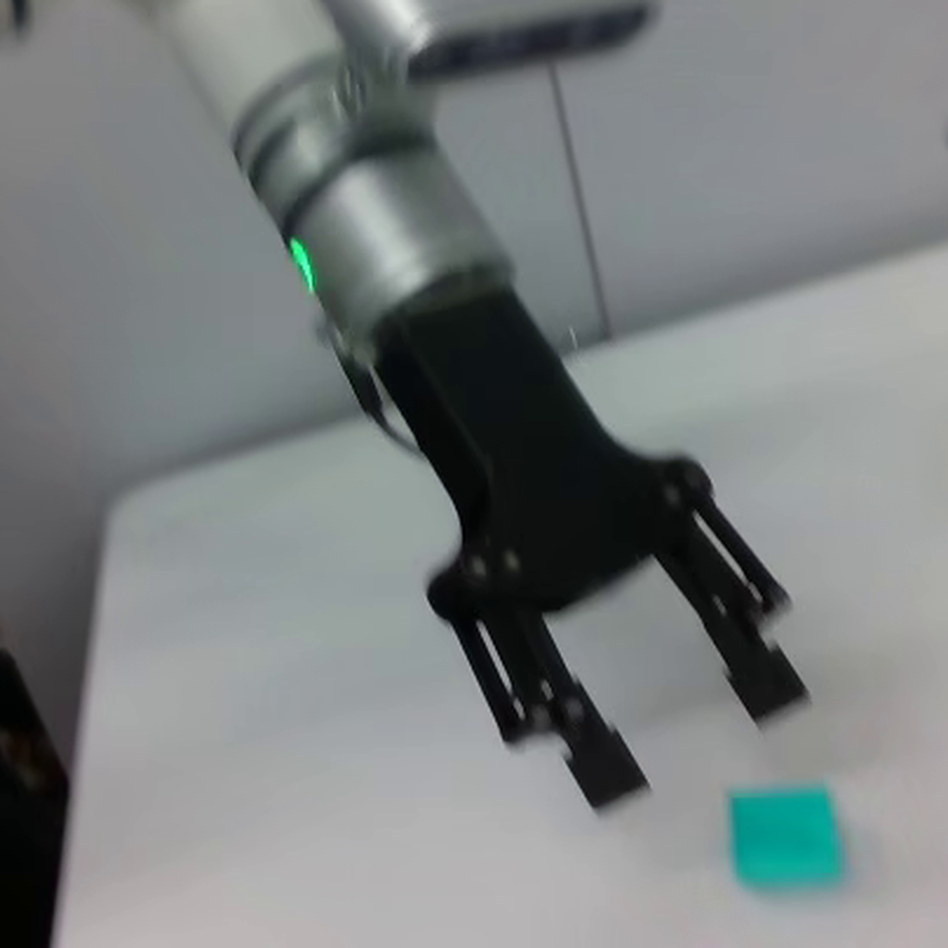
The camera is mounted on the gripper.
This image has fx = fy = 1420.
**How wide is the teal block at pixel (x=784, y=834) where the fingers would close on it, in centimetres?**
3.3 cm.

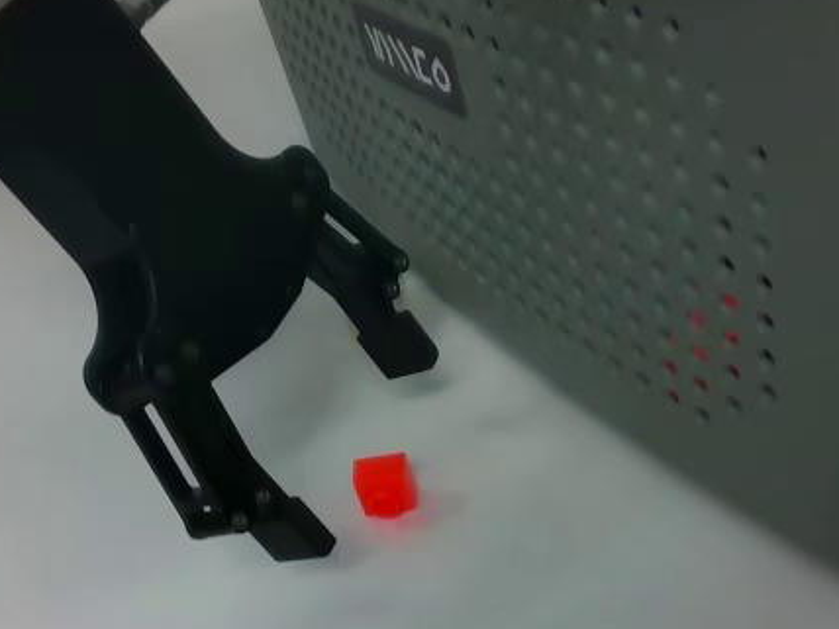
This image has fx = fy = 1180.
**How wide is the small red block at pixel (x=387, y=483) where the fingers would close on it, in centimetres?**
1.9 cm.

